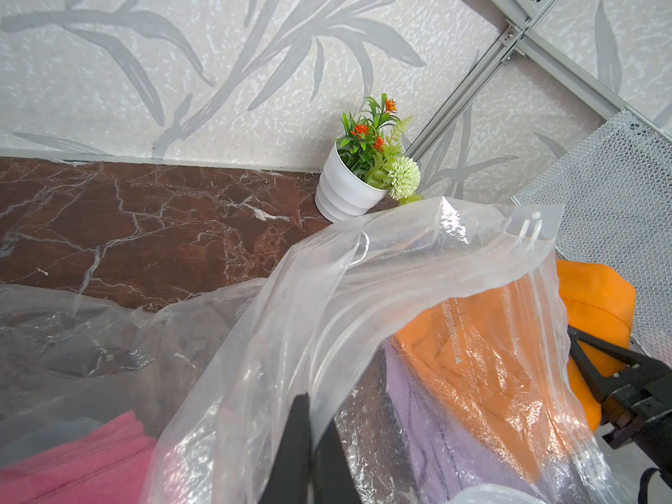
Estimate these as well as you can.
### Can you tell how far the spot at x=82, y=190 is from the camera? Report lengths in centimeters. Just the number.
32.5

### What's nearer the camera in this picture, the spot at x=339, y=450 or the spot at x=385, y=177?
spot at x=339, y=450

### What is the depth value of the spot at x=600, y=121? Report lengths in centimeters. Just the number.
53.8

